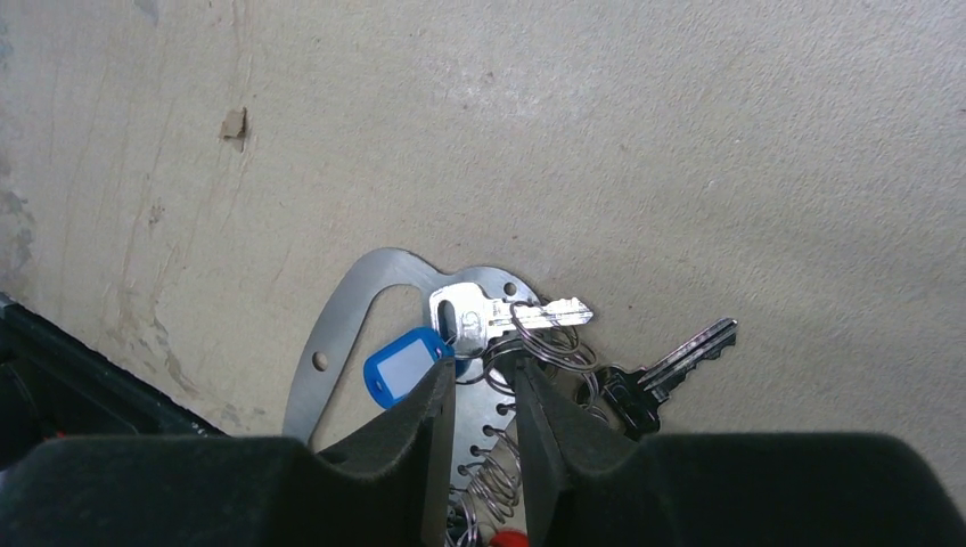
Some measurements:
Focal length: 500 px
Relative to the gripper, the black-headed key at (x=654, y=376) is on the right.
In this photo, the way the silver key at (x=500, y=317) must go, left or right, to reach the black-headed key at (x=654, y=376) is right.
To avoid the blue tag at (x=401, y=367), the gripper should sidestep right.
